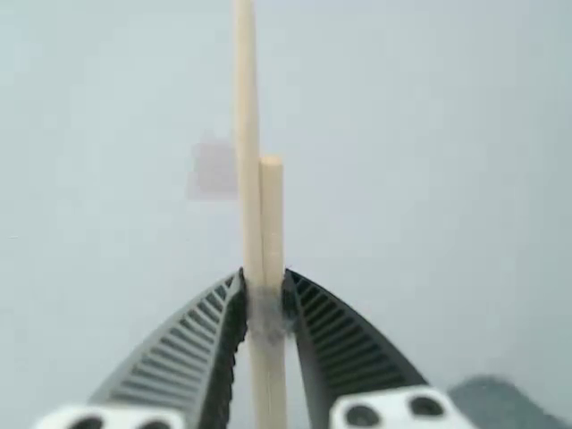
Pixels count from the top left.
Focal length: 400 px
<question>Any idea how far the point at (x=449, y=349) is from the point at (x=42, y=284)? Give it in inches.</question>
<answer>22.8</answer>
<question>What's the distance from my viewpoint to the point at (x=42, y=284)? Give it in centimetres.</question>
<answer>37.0</answer>
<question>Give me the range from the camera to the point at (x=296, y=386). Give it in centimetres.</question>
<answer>52.1</answer>
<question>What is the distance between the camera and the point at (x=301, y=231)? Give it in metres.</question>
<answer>0.481</answer>
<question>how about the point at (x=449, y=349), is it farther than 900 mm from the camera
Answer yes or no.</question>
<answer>No</answer>
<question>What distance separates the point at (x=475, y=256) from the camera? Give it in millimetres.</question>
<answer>624</answer>
